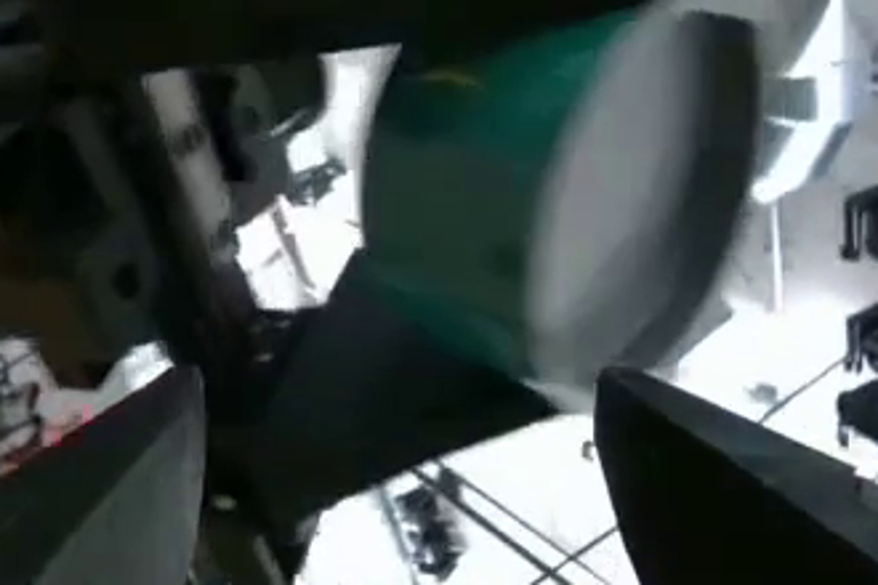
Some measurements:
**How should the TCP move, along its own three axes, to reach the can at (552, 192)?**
right 1.8 centimetres, then up 2.3 centimetres, then forward 1.3 centimetres

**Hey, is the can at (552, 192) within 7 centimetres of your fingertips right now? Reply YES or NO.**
YES

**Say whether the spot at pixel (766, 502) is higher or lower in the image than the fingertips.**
lower

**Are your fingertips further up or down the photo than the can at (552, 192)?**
down

